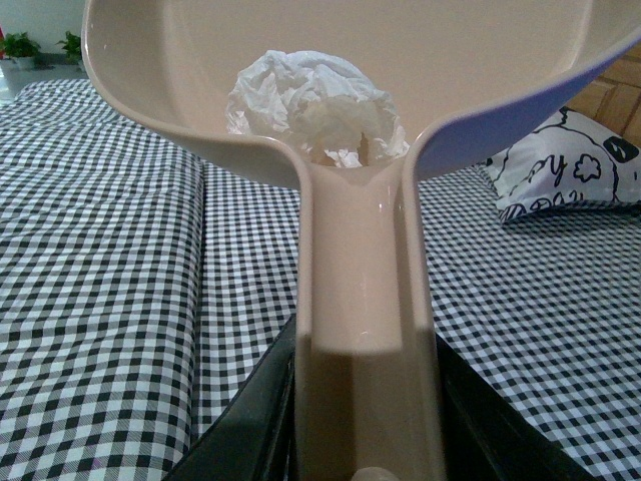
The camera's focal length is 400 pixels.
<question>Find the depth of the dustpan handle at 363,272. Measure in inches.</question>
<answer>The dustpan handle at 363,272 sits about 3.9 inches away.</answer>
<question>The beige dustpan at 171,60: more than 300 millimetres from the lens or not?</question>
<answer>Nope.</answer>
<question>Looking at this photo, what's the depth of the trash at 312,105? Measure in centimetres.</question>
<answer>I'd say 13.8 centimetres.</answer>
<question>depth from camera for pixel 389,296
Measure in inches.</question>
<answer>The camera is 3.7 inches from pixel 389,296.</answer>
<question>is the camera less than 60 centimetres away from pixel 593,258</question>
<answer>Nope.</answer>
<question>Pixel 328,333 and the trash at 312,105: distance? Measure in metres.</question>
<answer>0.084 metres</answer>
